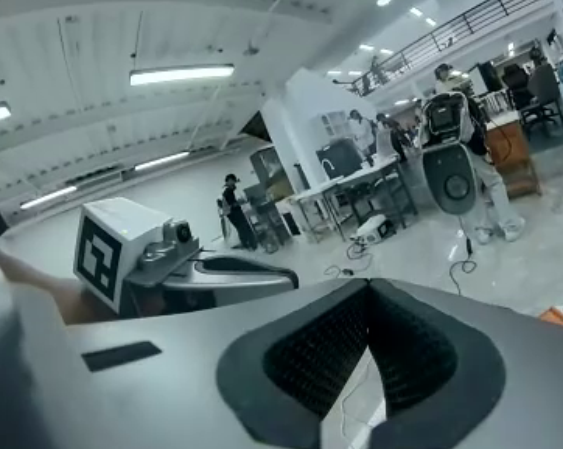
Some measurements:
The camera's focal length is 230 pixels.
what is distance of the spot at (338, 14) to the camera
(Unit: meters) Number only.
2.20

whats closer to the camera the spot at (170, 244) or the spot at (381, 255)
spot at (170, 244)

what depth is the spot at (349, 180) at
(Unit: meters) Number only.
2.83

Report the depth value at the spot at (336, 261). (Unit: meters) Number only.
2.73

